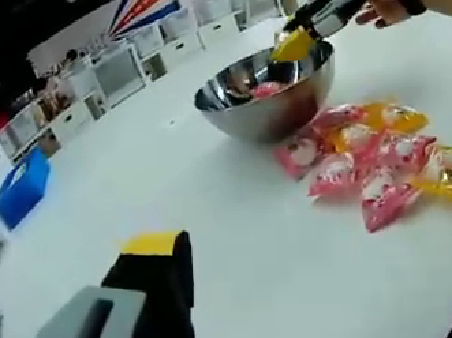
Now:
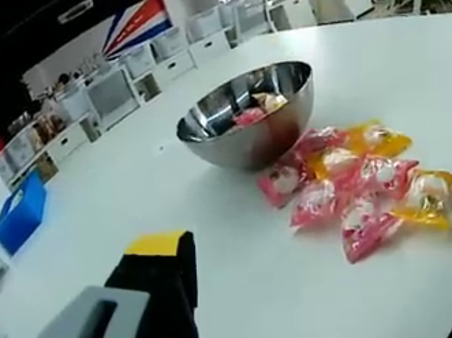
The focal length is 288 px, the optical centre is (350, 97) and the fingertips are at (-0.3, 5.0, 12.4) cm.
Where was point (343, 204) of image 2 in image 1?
[363, 175]
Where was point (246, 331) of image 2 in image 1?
[260, 300]
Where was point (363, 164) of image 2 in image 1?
[382, 138]
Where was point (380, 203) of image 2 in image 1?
[399, 176]
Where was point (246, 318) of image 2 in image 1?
[261, 286]
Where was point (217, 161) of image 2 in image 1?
[234, 132]
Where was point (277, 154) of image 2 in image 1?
[295, 128]
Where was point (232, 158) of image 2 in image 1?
[250, 130]
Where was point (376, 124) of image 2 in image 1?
[394, 102]
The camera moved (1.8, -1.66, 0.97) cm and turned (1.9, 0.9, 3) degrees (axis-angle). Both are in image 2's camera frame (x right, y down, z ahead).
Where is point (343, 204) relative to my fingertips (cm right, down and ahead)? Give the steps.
Same point in image 1: (363, 175)
Lens distortion: small
With the camera's turn undone = (363, 175) rotated by (-1.9, -0.9, -3) degrees = (363, 185)
Shift in x = 363 − 343 = 20 px
Pixels from centre = 363 − 350 = 13 px
Depth = (focal length × move right − pixels from centre × move ahead) ÷ shift = (288 × 1.8 − 13 × 0.97) ÷ 20 = (518.4 − 12.61) ÷ 20 = 505.79 ÷ 20 = 25.3 cm
Right of the camera ≈ -0.6 cm
Down from the camera ≈ 9.8 cm
Offset = (right, down, depth) − fingertips = (-0.6, 9.8, 25.3) − (-0.3, 5.0, 12.4) = (-0.3, 4.8, 12.9) cm
Between the fingers? no
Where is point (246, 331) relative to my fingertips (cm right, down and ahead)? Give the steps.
Same point in image 1: (260, 300)
Lens distortion: too large to triangulate
Depth by eye ≈ 15.8 cm
Right of the camera ≈ -8.1 cm
Down from the camera ≈ 18.4 cm
Offset = (right, down, depth) − fingertips = (-8.1, 18.4, 15.8) − (-0.3, 5.0, 12.4) = (-7.8, 13.4, 3.4) cm
Between the fingers? no
